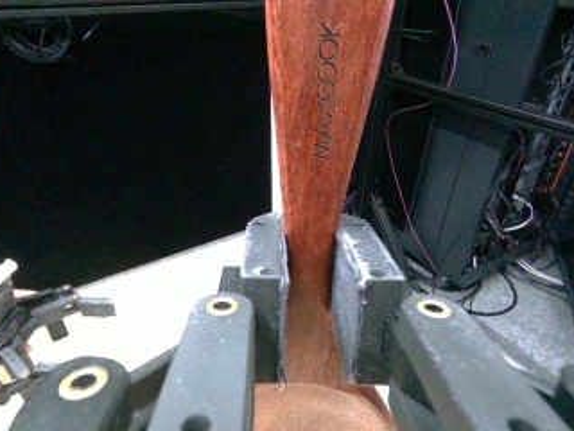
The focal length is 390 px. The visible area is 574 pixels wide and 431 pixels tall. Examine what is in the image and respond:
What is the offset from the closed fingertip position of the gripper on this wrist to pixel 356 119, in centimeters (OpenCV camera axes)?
(1.0, -2.4, -4.0)

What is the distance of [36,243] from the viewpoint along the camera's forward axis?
0.963 m

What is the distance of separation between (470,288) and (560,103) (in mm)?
715

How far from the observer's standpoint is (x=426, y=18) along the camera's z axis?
121.3 centimetres

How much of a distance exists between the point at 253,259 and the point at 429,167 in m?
1.426

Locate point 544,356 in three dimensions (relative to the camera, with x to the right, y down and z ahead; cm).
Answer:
(82.9, 45.4, 129.5)

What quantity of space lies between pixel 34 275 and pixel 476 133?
1.342 metres

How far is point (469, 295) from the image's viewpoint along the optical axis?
59.27 inches

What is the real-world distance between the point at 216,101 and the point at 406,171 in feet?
2.499

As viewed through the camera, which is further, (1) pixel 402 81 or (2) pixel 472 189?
(2) pixel 472 189

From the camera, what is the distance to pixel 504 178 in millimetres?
1418

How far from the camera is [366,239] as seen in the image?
3.36 inches

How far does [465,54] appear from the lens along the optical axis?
1.170 metres

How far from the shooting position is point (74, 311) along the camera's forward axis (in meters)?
0.403

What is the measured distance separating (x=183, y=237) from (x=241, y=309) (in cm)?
120.8

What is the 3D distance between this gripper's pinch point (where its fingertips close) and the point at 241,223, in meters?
1.248

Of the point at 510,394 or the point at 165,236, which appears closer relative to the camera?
the point at 510,394

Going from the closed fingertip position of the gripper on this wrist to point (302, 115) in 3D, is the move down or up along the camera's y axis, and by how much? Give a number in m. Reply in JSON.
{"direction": "up", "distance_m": 0.025}

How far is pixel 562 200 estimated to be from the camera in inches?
63.12

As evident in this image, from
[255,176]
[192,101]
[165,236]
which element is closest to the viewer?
[192,101]

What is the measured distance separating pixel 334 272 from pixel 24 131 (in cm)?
98.4

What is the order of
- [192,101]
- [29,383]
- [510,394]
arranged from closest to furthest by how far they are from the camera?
[510,394], [29,383], [192,101]

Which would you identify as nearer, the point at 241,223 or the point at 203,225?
the point at 203,225

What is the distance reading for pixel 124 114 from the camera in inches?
37.47

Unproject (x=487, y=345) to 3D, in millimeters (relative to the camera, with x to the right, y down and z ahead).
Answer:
(30, 19, 60)

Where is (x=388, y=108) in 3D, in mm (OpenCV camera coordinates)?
(340, -360, 1332)

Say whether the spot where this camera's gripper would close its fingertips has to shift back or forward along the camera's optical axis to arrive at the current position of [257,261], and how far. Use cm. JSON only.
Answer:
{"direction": "back", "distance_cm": 3.6}
